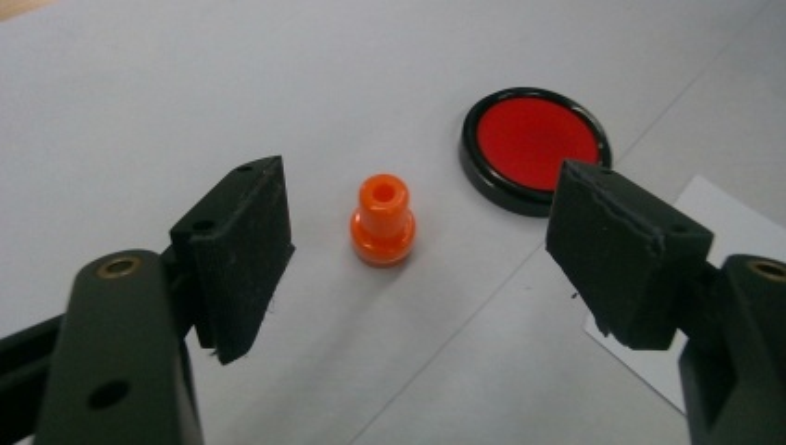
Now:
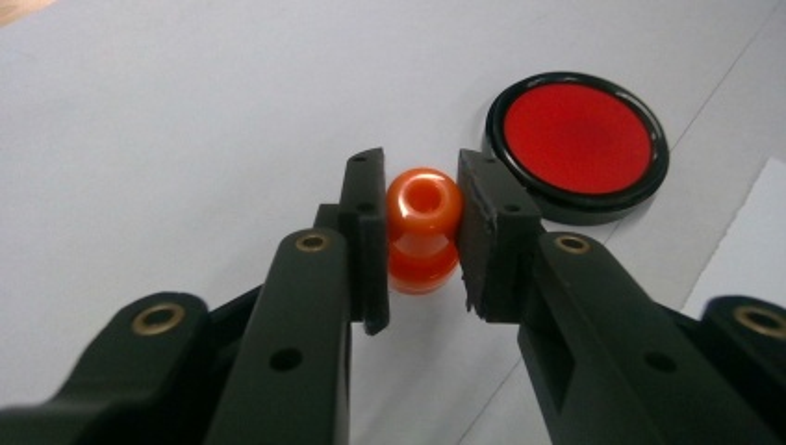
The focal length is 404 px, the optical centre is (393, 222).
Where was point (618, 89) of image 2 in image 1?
[574, 105]
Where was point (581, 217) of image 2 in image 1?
[532, 211]
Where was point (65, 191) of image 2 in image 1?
[93, 159]
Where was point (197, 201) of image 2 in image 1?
[208, 175]
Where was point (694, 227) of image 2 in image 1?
hidden
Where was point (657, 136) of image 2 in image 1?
[603, 146]
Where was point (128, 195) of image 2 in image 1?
[148, 166]
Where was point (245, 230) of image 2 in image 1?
hidden
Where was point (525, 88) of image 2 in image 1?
[496, 99]
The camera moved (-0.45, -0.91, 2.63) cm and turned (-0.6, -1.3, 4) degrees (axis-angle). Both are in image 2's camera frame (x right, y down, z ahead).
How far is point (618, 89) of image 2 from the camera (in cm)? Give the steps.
In image 1: (574, 105)
Lens distortion: small
Corrected for the turn = (574, 105) rotated by (0.6, 1.3, -4) degrees = (577, 86)
Disparity in x = 577 − 618 = -41 px
Pixels from centre = 577 − 393 = 184 px
Depth = (focal length × move right − pixels from centre × move ahead) / disparity = (404 × (-0.45) − 184 × 2.63) / (-41) = (-181.8 − 483.92) / (-41) = -665.72 / (-41) = 16.2 cm
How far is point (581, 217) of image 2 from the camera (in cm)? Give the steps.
In image 1: (532, 211)
Lens distortion: small
Corrected for the turn = (532, 211) rotated by (0.6, 1.3, -4) degrees = (541, 197)
Disparity in x = 541 − 581 = -40 px
Pixels from centre = 541 − 393 = 148 px
Depth = (focal length × move right − pixels from centre × move ahead) / disparity = (404 × (-0.45) − 148 × 2.63) / (-40) = (-181.8 − 389.24) / (-40) = -571.04 / (-40) = 14.3 cm
